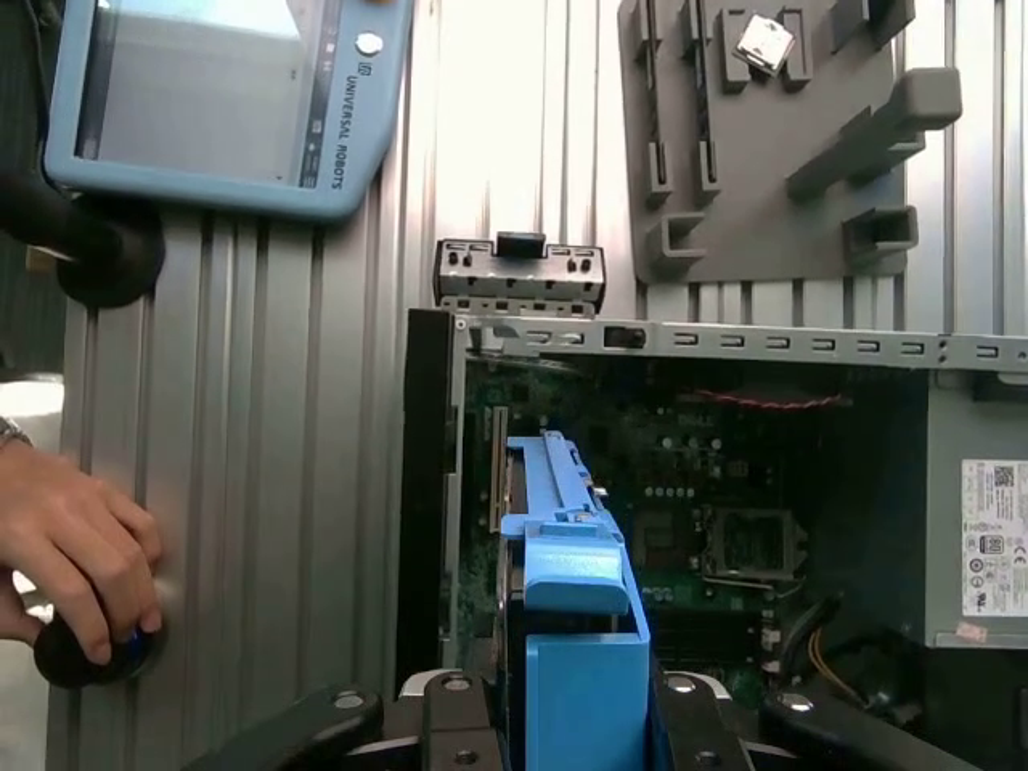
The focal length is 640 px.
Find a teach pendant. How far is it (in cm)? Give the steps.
Pixel: (224, 97)
Edge pixels: (57, 76), (392, 113)
Size in the image = √((392 − 57)² + (113 − 76)²) = 337 px
True size ≈ 22.3 cm
Depth = focal length × true size / size in the image = 640 × 22.3 / 337 = 42.4 cm
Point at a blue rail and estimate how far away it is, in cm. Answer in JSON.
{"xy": [571, 609], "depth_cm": 10.9}
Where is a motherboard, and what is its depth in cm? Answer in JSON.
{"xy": [691, 482], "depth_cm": 45.0}
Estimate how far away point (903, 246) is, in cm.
43.4
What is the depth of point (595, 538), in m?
0.123
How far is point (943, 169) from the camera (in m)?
0.485
